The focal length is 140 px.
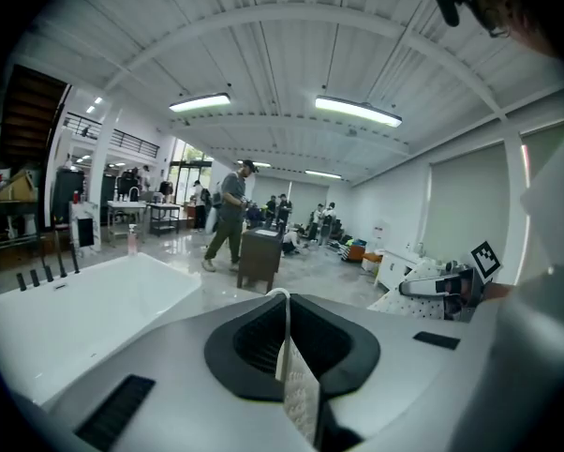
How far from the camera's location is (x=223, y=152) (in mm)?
4529

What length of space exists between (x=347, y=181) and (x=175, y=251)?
5233mm

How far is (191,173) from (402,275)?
19.984 ft

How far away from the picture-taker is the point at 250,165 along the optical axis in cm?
197.8

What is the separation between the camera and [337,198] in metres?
4.579

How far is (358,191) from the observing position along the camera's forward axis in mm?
4609

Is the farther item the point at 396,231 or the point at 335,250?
the point at 335,250

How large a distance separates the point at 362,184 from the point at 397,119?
3.466 meters

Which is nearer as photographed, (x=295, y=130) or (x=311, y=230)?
(x=295, y=130)

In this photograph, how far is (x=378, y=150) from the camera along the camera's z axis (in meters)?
2.733

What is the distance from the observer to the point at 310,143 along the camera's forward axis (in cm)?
330.1

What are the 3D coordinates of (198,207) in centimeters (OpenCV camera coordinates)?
(-260.5, -56.0, 404.0)

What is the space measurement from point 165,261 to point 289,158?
437.7 centimetres

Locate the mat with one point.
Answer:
(290, 357)

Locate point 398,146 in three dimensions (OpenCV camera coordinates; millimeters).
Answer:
(2360, -1612, 2137)

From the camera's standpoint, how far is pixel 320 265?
3222 millimetres

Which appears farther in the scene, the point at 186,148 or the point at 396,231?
the point at 186,148

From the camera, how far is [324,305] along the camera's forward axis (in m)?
0.086
